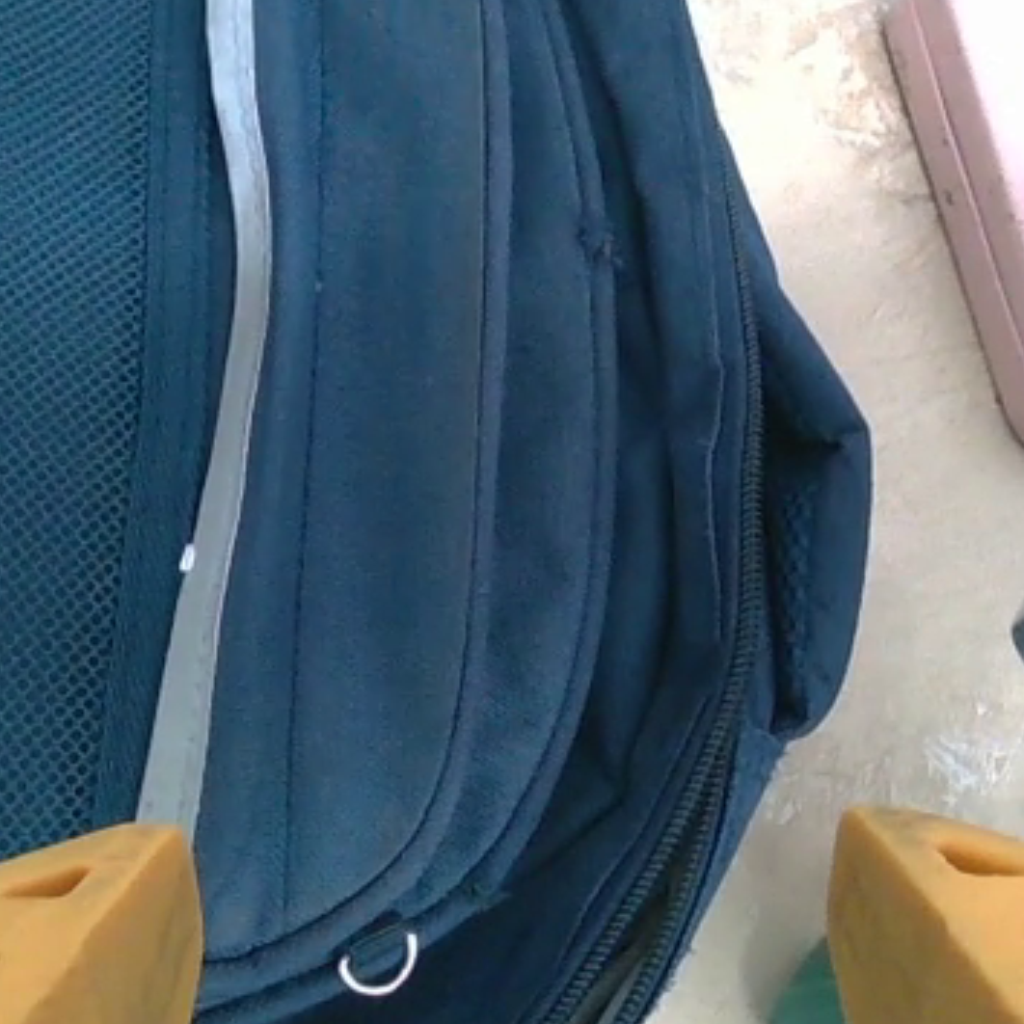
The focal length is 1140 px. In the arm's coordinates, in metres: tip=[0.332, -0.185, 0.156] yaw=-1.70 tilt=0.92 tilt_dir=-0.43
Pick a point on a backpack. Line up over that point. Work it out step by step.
Backpack: pixel (201, 360)
Going straight down, the gripper lands at: (301, 912)
Offset right in the image ≈ -0.026 m
Offset up in the image ≈ 0.083 m
Image right, in the arm's axes = (cos(yaw), sin(yaw)) = (cos(-1.70), sin(-1.70)) = (-0.129, -0.992)
Image up, in the arm's axes = (-sin(yaw), cos(yaw)) = (0.992, -0.129)
Move = offset right × image right + offset up × image up = -0.026 × (-0.129, -0.992) + 0.083 × (0.992, -0.129) = (0.086, 0.015) m
New position = tip + move = (0.332, -0.185) + (0.086, 0.015) = (0.418, -0.170) m
Length of the move = √(0.086² + 0.015²) = 0.087 m
Already lined up (within 0.02 m)? 0.087 ≥ 0.02, so no
